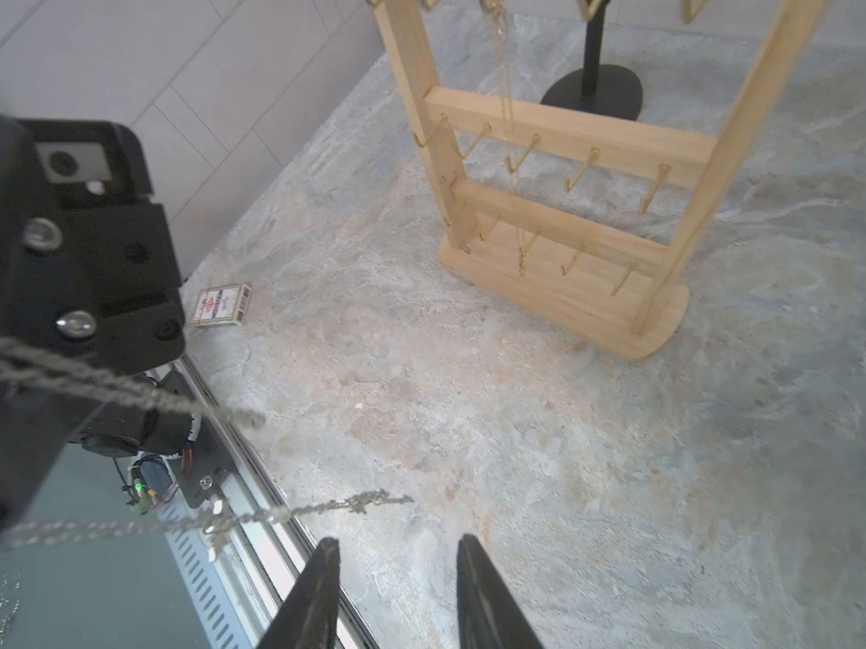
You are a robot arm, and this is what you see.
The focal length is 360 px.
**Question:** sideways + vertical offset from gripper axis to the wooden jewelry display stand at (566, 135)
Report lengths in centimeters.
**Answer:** It's 10.8 centimeters right and 9.5 centimeters up.

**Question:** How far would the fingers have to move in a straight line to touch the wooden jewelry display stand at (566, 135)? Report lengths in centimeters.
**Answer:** 24.9 centimeters in a straight line.

